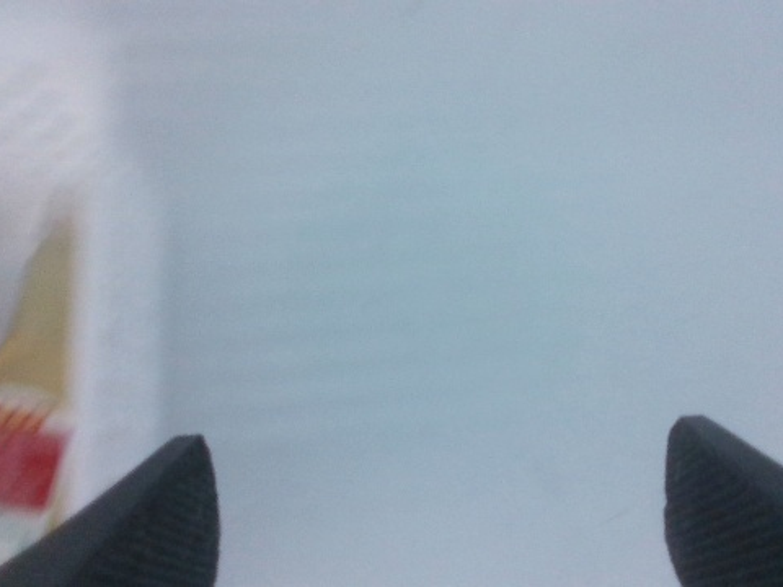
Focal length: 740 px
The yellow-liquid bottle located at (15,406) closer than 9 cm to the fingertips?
nope
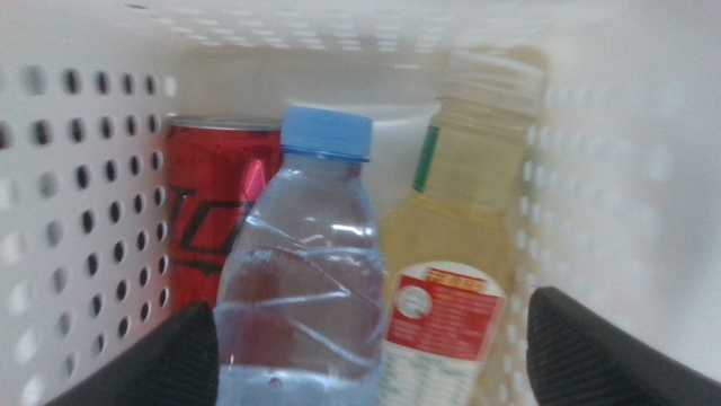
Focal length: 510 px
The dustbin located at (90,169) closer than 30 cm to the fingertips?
yep
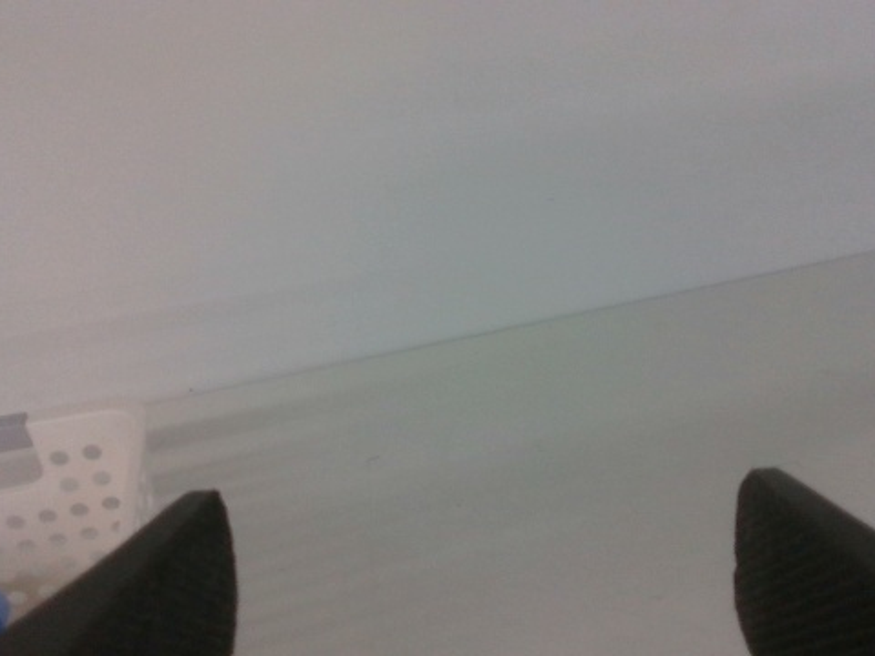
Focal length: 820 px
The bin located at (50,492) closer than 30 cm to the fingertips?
nope
